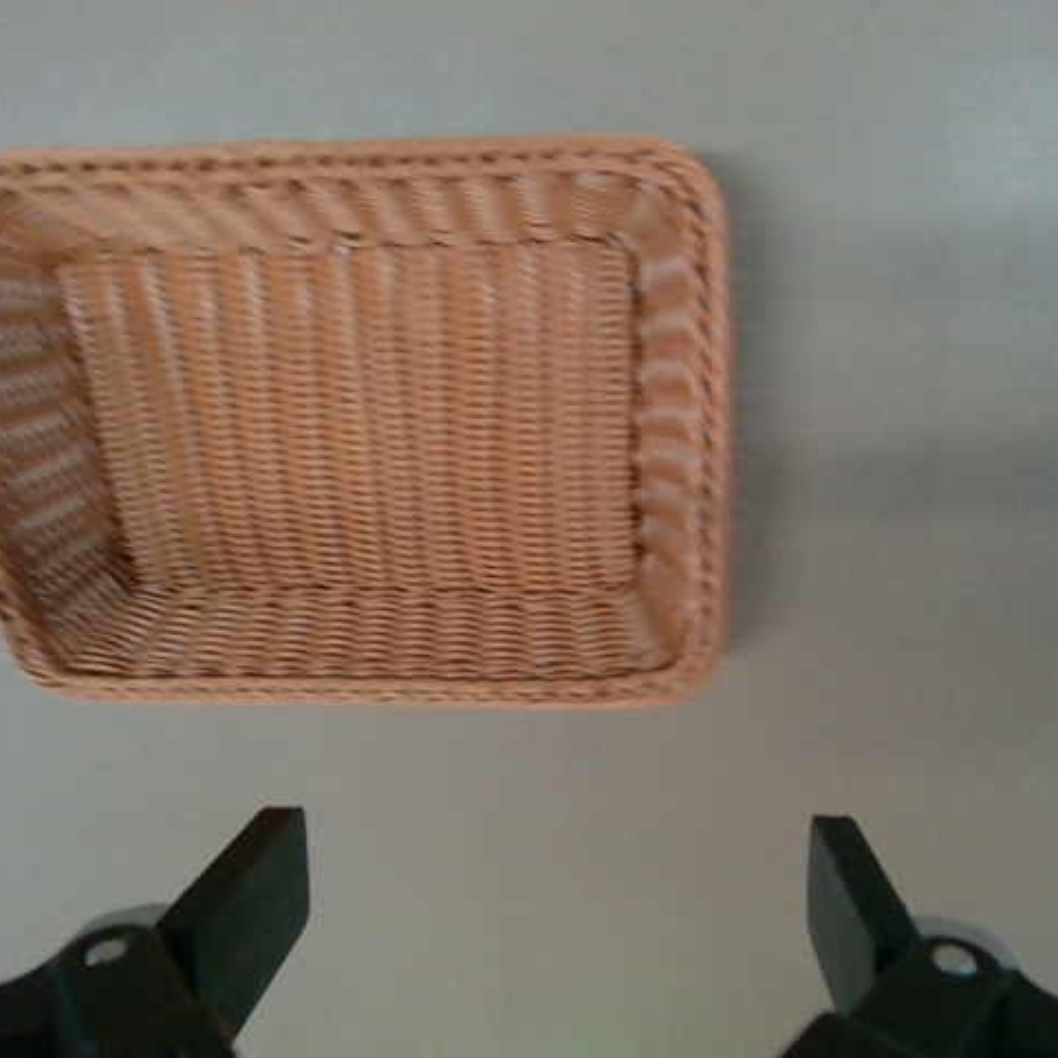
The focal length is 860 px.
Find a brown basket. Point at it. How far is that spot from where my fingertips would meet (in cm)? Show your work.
Where the fingertips would meet: at (559, 861), depth ≈ 16.4 cm
Brown basket: at (305, 419), depth ≈ 42.2 cm
Forward = object depth - fingertip depth = 42.2 - 16.4 = 25.8 cm
Right of the fingertips ≈ -14.2 cm
Down from the fingertips ≈ -12.1 cm
Total distance = √(forward² + right² + down²) = √(25.8² + (-14.2)² + (-12.1)²) = 31.8 cm
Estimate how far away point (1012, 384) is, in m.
0.410
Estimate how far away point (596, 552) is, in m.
0.438
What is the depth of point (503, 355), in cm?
40.6
